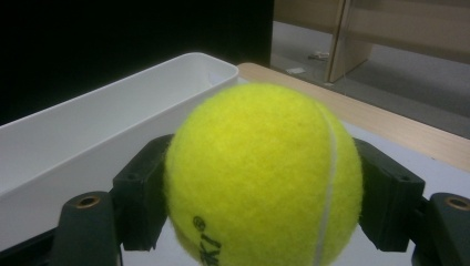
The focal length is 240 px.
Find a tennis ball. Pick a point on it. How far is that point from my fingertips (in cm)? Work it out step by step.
Where the fingertips would meet: at (253, 146), depth ≈ 11.2 cm
Tennis ball: at (263, 177), depth ≈ 6.2 cm
Forward = object depth - fingertip depth = 6.2 - 11.2 = -5.0 cm
Right of the fingertips ≈ -0.2 cm
Down from the fingertips ≈ 0.5 cm
Straight-line distance = √(forward² + right² + down²) = √((-5.0)² + (-0.2)² + 0.5²) = 5.0 cm
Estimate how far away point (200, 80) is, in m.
0.34
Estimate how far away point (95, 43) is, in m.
1.03
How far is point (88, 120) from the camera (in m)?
0.27
